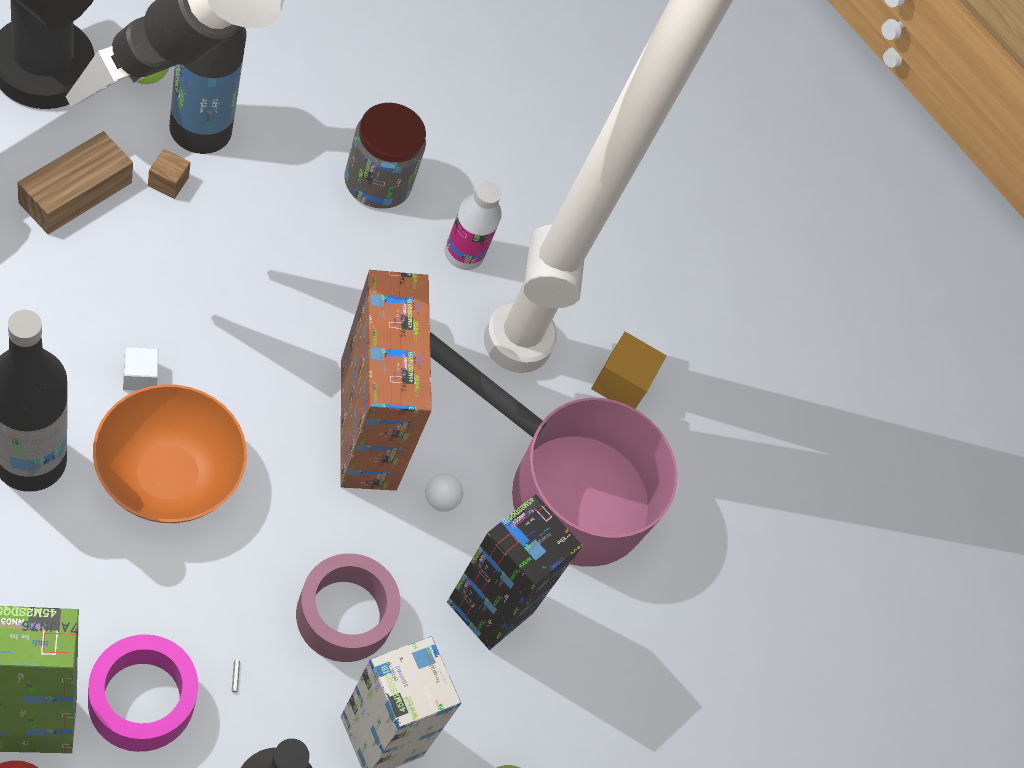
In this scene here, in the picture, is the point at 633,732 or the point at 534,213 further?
the point at 534,213

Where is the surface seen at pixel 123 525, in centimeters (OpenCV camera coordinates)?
(-41.6, 15.1, 177.0)

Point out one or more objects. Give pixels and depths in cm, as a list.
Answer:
- cube (140, 368): 181.8 cm

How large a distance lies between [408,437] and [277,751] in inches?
17.22

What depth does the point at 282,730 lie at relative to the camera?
1.71 m

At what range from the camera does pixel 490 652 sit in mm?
1802

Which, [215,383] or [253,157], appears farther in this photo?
[253,157]

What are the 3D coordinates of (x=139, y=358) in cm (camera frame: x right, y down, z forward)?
(-41.1, -2.8, 182.3)

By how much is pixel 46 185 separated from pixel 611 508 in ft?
2.45

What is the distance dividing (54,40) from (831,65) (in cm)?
106.0

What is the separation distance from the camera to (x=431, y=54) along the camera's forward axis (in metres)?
2.16

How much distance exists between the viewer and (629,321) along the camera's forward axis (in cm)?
204.2

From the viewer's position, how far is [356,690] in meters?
1.64

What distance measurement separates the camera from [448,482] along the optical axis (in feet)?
6.02

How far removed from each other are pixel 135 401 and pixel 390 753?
476mm

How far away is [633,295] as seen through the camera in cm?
206.1

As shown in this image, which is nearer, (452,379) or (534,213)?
(452,379)

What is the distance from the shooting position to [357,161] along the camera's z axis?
6.461 ft
